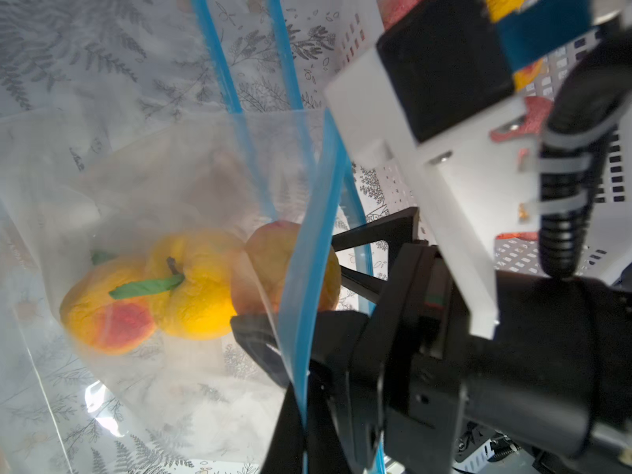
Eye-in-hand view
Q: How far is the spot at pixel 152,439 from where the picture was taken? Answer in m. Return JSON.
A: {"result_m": 0.240}
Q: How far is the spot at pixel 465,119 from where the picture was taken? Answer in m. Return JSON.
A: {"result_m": 0.064}
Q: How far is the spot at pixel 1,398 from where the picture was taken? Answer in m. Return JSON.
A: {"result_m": 0.195}
